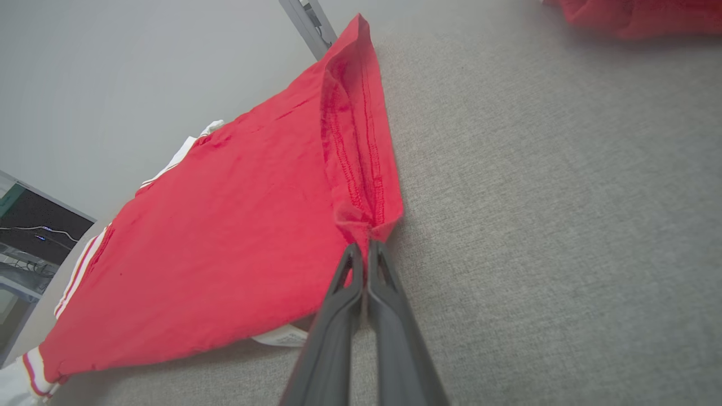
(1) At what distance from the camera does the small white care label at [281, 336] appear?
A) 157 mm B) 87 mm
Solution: A
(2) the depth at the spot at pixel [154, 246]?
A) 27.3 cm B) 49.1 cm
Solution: A
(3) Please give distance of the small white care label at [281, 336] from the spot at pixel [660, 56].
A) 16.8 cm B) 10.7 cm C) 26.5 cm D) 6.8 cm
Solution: C
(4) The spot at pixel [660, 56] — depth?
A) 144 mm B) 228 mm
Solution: A
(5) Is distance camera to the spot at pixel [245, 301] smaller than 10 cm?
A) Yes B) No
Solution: B
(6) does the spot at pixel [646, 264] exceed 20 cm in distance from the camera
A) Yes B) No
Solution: B
